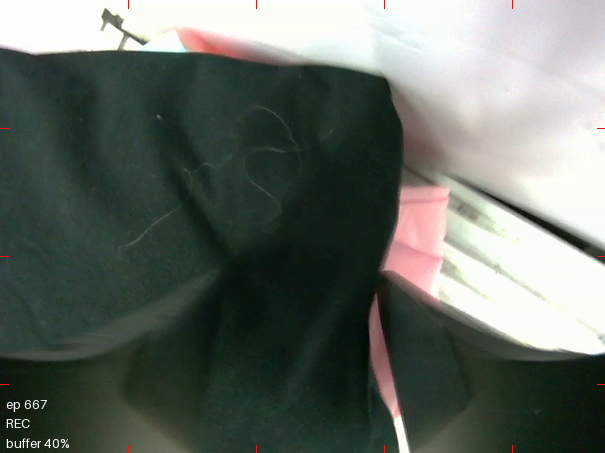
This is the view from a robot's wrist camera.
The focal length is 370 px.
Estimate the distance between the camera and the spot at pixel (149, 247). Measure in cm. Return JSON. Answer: {"answer_cm": 15}
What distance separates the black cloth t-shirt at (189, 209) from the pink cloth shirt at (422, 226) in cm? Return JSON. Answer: {"answer_cm": 13}
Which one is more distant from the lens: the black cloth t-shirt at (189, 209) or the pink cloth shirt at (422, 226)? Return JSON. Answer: {"answer": "pink cloth shirt"}
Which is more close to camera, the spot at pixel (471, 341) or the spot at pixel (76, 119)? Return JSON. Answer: {"answer": "spot at pixel (471, 341)"}
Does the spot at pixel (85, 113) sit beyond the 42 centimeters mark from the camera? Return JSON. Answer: {"answer": false}
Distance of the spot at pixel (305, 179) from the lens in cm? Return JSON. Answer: {"answer_cm": 16}
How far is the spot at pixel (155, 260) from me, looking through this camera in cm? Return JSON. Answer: {"answer_cm": 15}
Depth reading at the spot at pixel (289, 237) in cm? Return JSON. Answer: {"answer_cm": 15}
